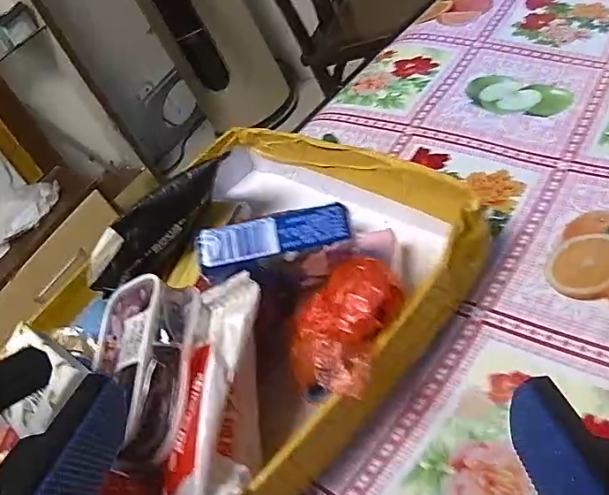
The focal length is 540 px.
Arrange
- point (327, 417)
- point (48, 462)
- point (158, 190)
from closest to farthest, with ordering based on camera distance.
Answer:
point (48, 462) < point (327, 417) < point (158, 190)

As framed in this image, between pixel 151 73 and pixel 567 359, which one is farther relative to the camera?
pixel 151 73

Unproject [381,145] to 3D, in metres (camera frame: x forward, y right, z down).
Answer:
(0.404, 0.058, -0.077)

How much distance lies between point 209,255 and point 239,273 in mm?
17

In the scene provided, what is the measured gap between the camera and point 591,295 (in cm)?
25.3

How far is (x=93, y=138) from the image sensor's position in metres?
2.068

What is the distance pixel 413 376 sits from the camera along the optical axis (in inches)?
10.55

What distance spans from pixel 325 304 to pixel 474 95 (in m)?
0.247

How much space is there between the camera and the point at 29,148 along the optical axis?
1.845 metres

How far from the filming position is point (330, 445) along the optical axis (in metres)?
0.236

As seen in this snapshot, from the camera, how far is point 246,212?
38.8 cm

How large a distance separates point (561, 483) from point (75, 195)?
1.826 meters

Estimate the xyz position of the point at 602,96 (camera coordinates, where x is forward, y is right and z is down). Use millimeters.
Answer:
(347, 220, -110)

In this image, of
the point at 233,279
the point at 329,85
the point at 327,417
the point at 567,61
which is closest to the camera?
the point at 327,417

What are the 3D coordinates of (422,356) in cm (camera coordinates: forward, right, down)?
(27.4, 6.1, 5.7)

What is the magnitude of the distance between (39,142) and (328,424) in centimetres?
198.4

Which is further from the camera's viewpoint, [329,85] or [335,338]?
[329,85]

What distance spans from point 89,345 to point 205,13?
179.2cm

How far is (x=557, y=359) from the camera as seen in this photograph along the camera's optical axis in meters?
0.239

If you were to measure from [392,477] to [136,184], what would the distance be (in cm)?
203.8

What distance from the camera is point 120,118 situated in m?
1.983

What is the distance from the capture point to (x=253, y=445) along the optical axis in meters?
0.248

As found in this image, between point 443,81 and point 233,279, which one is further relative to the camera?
point 443,81
